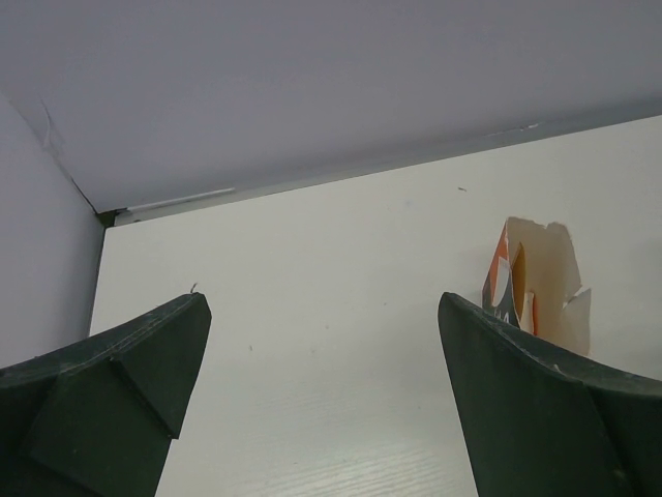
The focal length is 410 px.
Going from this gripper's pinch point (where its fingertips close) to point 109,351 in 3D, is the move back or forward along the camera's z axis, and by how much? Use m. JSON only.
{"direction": "back", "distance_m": 0.063}

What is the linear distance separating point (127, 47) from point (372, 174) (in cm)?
36.0

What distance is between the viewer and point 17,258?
43.7 cm

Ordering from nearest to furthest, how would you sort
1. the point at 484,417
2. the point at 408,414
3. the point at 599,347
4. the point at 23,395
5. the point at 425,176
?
1. the point at 23,395
2. the point at 484,417
3. the point at 408,414
4. the point at 599,347
5. the point at 425,176

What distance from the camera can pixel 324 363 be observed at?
451 millimetres

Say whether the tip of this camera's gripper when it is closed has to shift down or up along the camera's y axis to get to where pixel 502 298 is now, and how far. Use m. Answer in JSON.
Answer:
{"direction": "down", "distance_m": 0.027}

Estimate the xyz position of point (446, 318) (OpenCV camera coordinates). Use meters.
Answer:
(0.037, 0.022, 0.137)

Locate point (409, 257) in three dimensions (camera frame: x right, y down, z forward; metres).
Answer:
(0.096, 0.006, 0.530)

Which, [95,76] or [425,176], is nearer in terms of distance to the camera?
[95,76]

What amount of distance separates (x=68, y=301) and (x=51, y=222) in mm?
104

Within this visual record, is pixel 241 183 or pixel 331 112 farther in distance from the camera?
pixel 241 183

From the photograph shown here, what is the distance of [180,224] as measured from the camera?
0.595 metres

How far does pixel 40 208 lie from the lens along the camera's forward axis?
494 mm

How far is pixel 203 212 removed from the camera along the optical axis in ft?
1.985

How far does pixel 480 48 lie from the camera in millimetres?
544

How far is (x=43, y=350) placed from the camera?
45.4cm

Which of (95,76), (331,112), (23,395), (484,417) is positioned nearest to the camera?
(23,395)

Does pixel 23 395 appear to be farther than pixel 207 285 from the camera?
No

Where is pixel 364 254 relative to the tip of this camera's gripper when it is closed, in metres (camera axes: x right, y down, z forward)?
(0.043, -0.014, 0.389)

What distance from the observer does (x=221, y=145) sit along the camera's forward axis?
580 mm

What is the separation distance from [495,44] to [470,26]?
0.053 meters

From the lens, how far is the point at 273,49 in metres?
0.489

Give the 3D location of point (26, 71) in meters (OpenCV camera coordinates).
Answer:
(-0.348, -0.203, 0.451)

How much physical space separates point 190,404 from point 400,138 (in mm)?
476

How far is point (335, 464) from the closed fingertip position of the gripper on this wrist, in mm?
305

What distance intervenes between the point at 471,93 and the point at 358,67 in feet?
0.609

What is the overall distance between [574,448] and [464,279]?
0.458 meters
